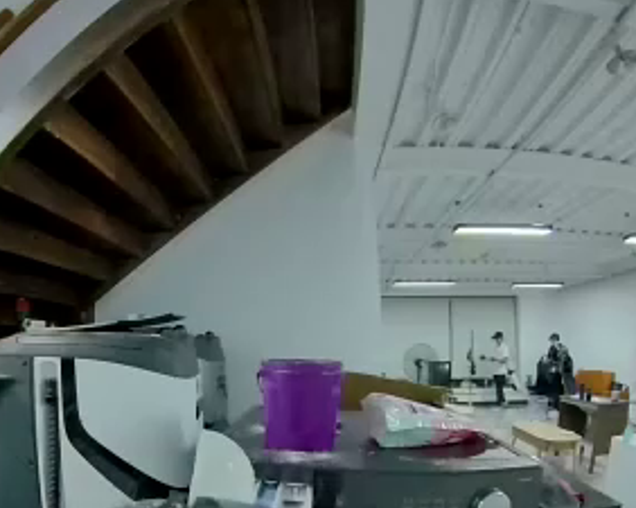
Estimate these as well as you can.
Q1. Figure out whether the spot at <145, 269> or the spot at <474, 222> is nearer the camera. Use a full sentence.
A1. Depth-wise, of the spot at <474, 222> and the spot at <145, 269>, the nearer is the spot at <145, 269>.

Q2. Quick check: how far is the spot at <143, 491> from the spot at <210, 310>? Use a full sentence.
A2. A string stretched from the spot at <143, 491> to the spot at <210, 310> would measure 141 centimetres.

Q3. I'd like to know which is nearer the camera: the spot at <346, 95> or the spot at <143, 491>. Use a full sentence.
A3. Checking the spot at <346, 95> against the spot at <143, 491>, the one with less depth is the spot at <143, 491>.

